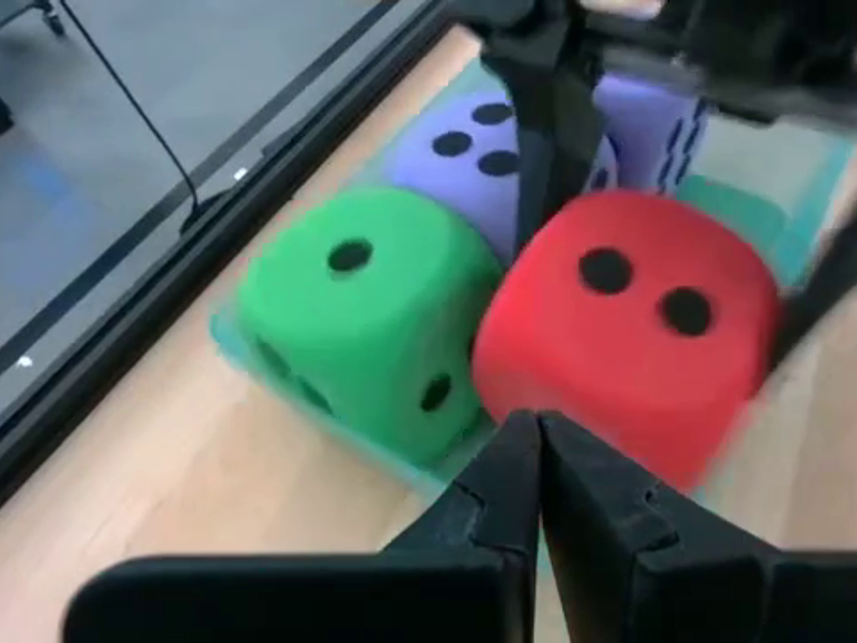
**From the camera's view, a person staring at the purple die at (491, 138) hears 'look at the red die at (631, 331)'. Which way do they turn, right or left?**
right

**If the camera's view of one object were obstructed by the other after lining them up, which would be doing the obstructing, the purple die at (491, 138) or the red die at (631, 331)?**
the red die

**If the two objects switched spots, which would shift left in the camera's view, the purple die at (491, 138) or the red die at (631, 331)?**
the red die

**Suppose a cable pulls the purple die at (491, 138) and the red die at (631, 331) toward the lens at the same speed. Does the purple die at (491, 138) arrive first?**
no

